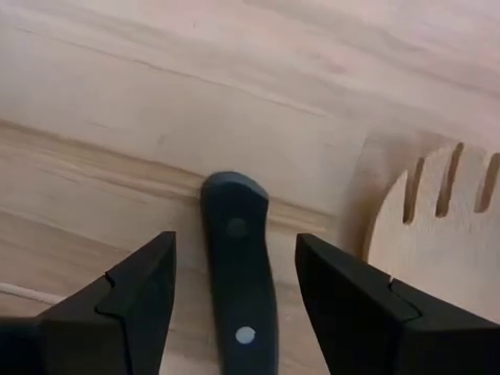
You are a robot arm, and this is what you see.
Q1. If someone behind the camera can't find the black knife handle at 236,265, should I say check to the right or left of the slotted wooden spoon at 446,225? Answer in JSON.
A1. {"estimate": "left"}

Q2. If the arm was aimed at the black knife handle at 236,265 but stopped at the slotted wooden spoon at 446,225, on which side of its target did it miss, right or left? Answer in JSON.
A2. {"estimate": "right"}

